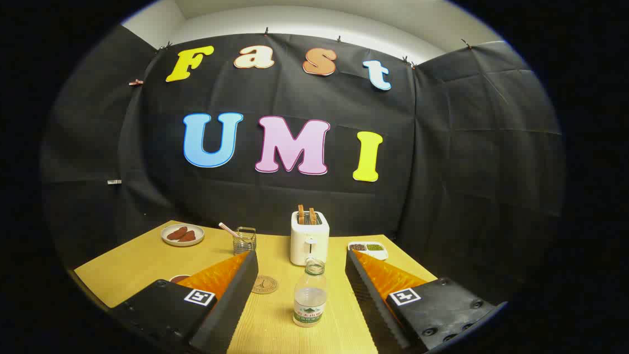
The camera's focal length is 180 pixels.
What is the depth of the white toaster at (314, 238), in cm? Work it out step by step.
Actual span ≈ 11.5 cm
Edges: (290, 237), (328, 239)
Span in the image = √((328 − 290)² + (239 − 237)²) = 38 px
Distance from the camera = focal length × actual span / span in the image = 180 × 11.5 / 38 = 54.5 cm
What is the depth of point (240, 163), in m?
0.804
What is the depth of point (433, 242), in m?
0.768
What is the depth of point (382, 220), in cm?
94.5
